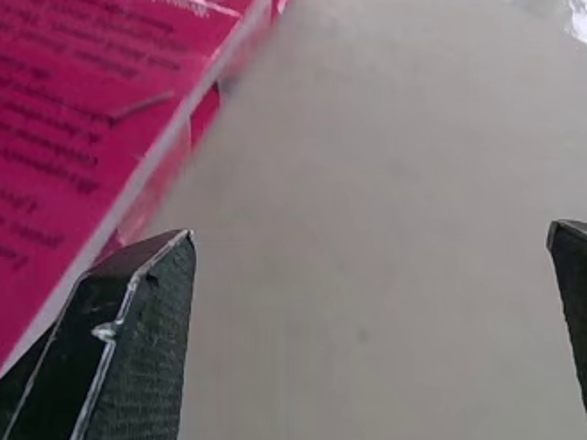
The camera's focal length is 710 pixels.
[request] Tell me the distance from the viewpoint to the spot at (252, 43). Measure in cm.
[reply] 23.8 centimetres
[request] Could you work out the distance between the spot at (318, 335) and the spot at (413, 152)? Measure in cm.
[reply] 7.0 centimetres
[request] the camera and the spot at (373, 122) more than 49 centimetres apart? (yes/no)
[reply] no
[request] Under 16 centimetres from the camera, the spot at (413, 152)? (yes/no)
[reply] no
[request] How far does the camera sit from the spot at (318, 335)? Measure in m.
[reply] 0.193 metres
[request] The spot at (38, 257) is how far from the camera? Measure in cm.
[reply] 17.3 centimetres
